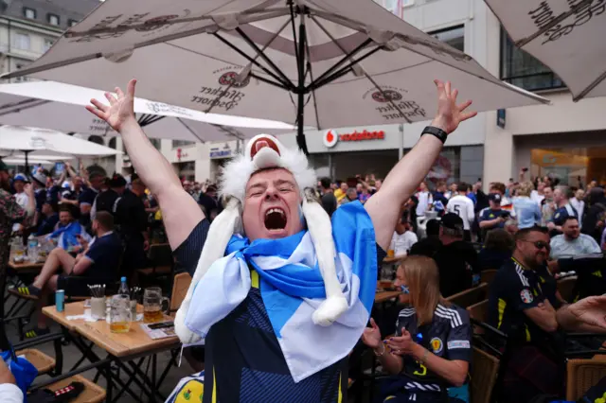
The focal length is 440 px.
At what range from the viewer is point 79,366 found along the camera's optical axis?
4230mm

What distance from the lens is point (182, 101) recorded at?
4555 mm

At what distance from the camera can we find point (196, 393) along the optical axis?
2342 mm

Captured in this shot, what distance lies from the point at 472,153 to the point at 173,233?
48.2 feet

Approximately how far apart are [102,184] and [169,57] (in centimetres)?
459

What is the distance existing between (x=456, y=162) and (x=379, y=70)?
12.1 meters

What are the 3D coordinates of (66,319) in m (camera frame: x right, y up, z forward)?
(-1.77, -0.88, 3.30)

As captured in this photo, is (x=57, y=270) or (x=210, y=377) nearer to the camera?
(x=210, y=377)

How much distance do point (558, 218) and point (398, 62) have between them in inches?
179

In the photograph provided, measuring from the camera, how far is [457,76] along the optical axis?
402 centimetres

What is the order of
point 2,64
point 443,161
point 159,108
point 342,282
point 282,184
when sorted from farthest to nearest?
1. point 2,64
2. point 443,161
3. point 159,108
4. point 282,184
5. point 342,282

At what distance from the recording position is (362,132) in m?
17.5

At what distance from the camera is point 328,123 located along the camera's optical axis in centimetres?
543

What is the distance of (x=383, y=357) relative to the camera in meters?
2.39

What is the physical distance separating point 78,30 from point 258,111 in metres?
2.79

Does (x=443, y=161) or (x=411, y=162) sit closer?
(x=411, y=162)

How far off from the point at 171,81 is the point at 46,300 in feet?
10.6

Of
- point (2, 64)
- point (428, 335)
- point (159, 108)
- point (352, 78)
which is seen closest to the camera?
point (428, 335)

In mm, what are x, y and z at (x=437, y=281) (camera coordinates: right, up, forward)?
(816, -484, 2658)

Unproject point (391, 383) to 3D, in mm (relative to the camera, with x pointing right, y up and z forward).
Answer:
(517, -1064, 2566)

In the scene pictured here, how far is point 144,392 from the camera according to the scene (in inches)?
139

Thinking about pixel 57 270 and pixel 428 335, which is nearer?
pixel 428 335

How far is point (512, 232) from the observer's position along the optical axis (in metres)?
6.73
